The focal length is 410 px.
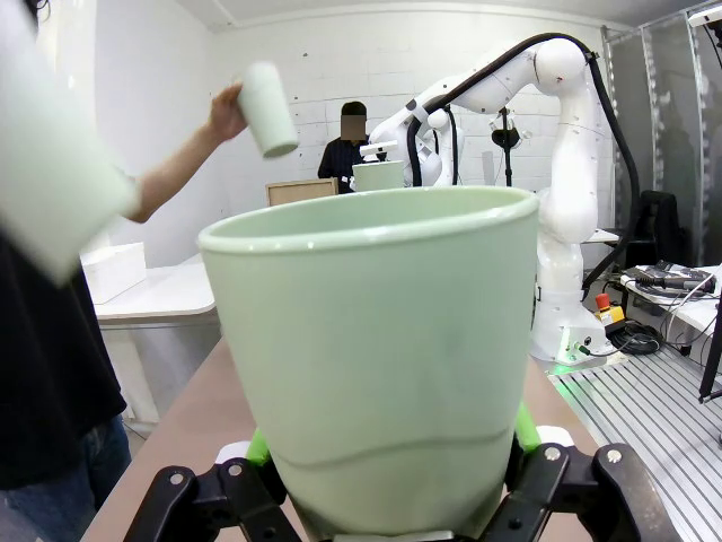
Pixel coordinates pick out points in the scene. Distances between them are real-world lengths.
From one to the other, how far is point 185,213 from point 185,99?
849 mm

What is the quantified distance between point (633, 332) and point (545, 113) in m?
2.737

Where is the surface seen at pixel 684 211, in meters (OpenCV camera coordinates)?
(2.597, -0.560, 2.573)

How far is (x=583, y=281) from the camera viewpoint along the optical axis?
2.944 ft

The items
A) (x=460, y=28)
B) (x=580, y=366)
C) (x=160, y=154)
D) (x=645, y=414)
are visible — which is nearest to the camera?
(x=645, y=414)

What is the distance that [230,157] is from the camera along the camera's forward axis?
342.1 centimetres

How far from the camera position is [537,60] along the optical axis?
2.259ft

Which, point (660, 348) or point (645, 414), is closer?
point (645, 414)

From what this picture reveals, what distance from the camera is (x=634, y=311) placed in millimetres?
1054

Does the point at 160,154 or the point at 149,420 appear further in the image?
the point at 160,154

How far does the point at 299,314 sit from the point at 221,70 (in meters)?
3.896

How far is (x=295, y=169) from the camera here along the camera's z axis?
3.550 m

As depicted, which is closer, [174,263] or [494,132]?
[494,132]

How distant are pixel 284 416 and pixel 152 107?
2.569 meters

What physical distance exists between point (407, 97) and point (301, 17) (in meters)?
1.236

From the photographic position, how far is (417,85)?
3363mm

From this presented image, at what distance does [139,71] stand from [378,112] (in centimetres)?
213.3

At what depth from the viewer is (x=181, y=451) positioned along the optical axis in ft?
1.564

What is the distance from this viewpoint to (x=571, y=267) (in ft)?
2.724

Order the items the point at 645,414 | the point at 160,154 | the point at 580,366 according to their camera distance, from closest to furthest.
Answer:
the point at 645,414 < the point at 580,366 < the point at 160,154

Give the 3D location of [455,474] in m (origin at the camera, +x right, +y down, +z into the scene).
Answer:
(0.021, 0.044, 0.084)

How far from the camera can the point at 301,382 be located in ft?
0.241

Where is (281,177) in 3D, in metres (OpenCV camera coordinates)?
(-0.746, -0.924, 3.551)
